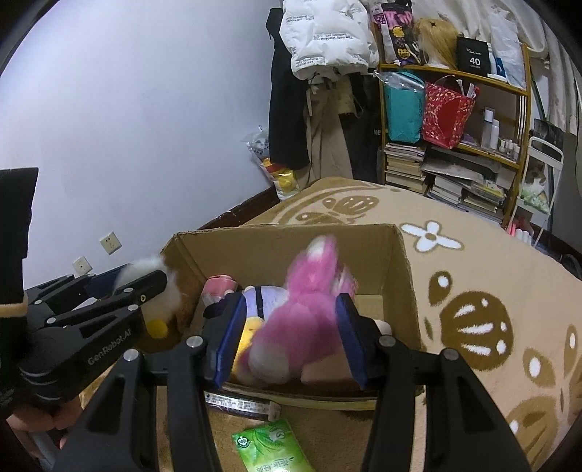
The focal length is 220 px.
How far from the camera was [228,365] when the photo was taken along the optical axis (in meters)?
0.073

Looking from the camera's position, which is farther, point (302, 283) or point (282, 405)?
point (282, 405)

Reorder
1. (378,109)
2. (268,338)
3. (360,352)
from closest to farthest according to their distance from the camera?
(360,352) → (268,338) → (378,109)

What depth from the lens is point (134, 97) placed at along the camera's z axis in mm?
630

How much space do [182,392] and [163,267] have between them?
0.458ft

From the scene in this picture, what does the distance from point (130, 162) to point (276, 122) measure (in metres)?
0.689

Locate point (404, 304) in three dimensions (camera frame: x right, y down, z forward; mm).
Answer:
(85, 47, 147)

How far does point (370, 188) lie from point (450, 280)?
1.019 ft

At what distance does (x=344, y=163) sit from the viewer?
1.036 m

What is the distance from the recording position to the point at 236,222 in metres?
1.260

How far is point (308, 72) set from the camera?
0.631 meters

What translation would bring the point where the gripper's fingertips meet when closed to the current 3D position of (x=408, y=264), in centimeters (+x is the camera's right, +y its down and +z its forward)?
(8.5, -2.0, 1.9)

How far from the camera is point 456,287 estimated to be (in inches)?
9.23

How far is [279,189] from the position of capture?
47.46 inches

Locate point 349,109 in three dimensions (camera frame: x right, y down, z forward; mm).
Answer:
(277, -624, 901)

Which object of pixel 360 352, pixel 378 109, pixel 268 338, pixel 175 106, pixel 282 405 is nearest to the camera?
pixel 360 352

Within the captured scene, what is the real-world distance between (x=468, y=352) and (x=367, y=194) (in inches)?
14.92

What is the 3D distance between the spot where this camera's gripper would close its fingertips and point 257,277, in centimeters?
14.5

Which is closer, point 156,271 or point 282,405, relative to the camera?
point 156,271

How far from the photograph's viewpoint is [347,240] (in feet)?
0.671

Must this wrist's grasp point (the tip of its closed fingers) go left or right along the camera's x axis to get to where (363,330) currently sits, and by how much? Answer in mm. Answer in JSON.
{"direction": "right", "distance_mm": 28}

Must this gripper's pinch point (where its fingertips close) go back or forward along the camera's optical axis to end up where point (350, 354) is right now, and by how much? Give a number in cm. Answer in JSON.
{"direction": "back", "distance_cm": 4.9}

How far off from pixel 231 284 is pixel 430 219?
1.168 ft

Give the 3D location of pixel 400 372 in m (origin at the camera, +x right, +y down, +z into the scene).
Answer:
(0.035, 0.042, 0.056)

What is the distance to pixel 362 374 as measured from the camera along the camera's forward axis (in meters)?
0.064

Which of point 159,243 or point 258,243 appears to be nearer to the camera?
point 258,243

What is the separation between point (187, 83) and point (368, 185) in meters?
0.914
